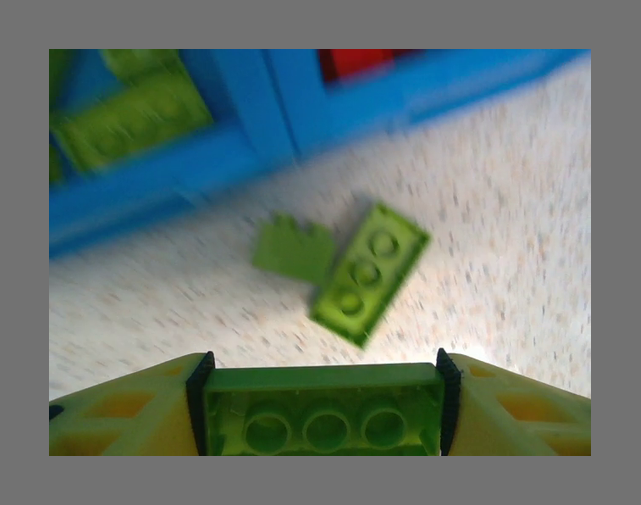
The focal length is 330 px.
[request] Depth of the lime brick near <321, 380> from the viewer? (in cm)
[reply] 8.1 centimeters
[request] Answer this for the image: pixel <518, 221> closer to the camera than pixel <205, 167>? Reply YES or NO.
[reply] NO
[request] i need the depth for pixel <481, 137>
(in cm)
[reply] 16.6 centimeters
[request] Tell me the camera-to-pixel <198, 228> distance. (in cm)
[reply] 16.3 centimeters
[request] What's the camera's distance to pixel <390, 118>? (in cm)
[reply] 11.2 centimeters
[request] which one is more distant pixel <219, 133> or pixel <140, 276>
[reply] pixel <140, 276>
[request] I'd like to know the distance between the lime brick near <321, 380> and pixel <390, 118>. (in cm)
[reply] 8.7 centimeters
